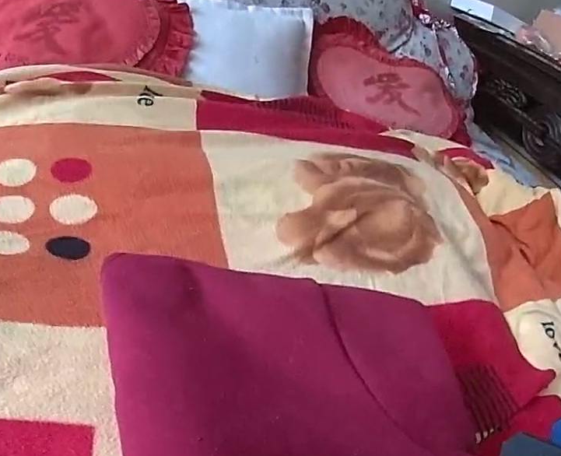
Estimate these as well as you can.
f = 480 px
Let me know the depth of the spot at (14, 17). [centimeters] It's 76.1 centimeters away.
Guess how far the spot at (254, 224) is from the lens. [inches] It's 16.2 inches away.
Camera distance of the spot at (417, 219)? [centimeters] That's 46.3 centimeters.
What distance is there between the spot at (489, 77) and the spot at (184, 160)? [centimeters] It's about 131.2 centimeters.
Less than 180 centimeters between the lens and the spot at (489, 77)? Yes
